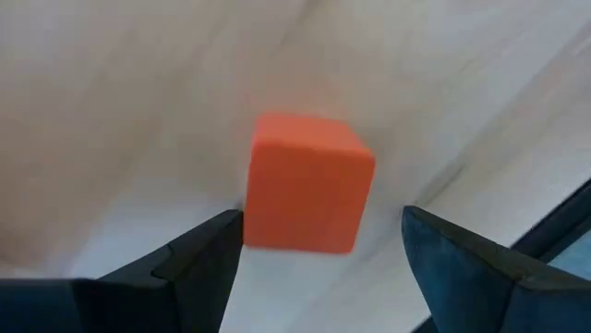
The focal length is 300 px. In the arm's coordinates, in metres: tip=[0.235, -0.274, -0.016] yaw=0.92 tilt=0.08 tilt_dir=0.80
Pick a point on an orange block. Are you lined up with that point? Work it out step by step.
Orange block: at (307, 181)
Going straight down, the gripper lands at: (325, 221)
Offset right in the image: about -0.010 m
Offset up in the image: about 0.028 m
Image right, in the arm's axes = (cos(yaw), sin(yaw)) = (cos(0.92), sin(0.92)) = (0.606, 0.796)
Image up, in the arm's axes = (-sin(yaw), cos(yaw)) = (-0.796, 0.606)
Move = offset right * image right + offset up * image up = -0.010 * (0.606, 0.796) + 0.028 * (-0.796, 0.606) = (-0.028, 0.009) m
Goal = tip + move = (0.235, -0.274) + (-0.028, 0.009) = (0.207, -0.265) m
Distance to move = sqrt((-0.028)^2 + 0.009^2) = 0.029 m
Lined up (within 0.02 m)? 0.029 >= 0.02, so no
